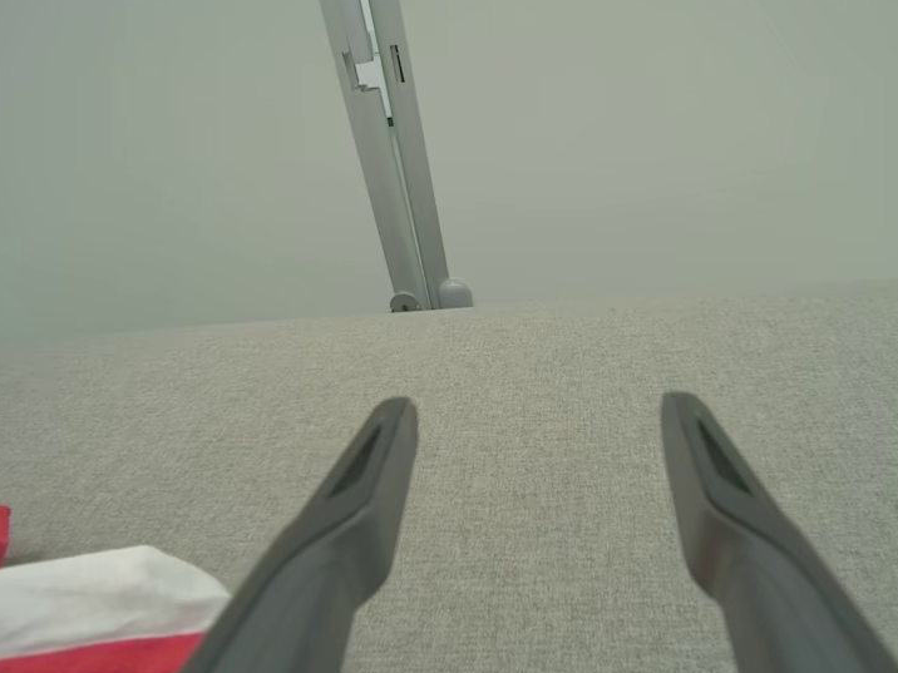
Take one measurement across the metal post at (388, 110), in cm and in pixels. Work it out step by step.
True size ≈ 7.2 cm
Endpoints: (349, 119), (416, 104)
Size in the image = √((416 − 349)² + (119 − 104)²) = 69 px
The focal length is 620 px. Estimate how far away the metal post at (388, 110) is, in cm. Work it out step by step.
Distance from the camera = focal length × true size ÷ size in the image = 620 × 7.2 ÷ 69 = 64.7 cm
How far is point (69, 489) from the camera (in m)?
0.285
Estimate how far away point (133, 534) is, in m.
0.255
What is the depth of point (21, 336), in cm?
80.7
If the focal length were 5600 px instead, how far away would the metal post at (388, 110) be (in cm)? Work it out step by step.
Distance from the camera = focal length × true size ÷ size in the image = 5600 × 7.2 ÷ 69 = 584.3 cm
